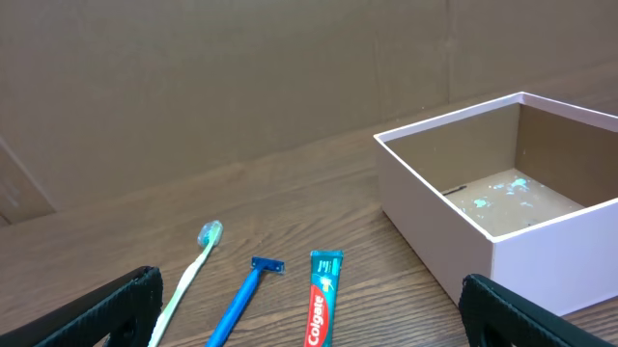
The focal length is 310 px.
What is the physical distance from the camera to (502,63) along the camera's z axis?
2.029ft

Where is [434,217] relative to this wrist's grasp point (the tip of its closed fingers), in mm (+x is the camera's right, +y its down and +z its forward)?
(101, 1, 158)

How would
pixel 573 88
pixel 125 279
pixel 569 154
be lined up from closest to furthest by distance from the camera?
pixel 125 279
pixel 569 154
pixel 573 88

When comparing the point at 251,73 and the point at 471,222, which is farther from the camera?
the point at 251,73

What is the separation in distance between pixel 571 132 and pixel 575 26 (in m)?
0.467

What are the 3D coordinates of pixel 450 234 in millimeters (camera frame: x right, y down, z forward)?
(105, 45, 234)

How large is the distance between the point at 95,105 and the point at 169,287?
14.02 inches

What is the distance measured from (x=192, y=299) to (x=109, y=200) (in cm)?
38.5

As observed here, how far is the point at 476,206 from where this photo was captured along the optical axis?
361 millimetres

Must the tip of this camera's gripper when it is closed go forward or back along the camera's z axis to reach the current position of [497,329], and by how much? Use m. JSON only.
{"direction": "back", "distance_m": 0.018}

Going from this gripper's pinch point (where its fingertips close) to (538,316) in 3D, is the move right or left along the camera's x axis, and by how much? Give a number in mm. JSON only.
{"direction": "right", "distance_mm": 50}

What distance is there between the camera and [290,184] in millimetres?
502

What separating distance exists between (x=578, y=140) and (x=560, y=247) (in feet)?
0.552

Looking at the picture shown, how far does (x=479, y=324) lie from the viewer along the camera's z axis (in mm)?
85

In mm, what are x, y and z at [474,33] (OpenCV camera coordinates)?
(307, -265, 581)

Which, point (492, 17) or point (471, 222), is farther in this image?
point (492, 17)

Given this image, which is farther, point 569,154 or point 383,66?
point 383,66

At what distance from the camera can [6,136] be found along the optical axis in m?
0.523

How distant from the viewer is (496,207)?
35.3cm

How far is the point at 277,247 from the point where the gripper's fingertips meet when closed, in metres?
0.292

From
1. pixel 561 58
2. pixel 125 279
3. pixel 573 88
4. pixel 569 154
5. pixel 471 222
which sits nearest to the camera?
pixel 125 279

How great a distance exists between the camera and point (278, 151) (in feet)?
2.035

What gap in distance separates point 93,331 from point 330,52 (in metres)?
0.549

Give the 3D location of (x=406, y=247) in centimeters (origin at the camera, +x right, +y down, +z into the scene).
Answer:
(10.2, 7.7, 33.4)

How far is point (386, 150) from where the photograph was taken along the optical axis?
0.317 meters

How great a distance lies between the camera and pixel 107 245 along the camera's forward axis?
1.532 ft

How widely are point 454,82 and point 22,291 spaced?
0.779 metres
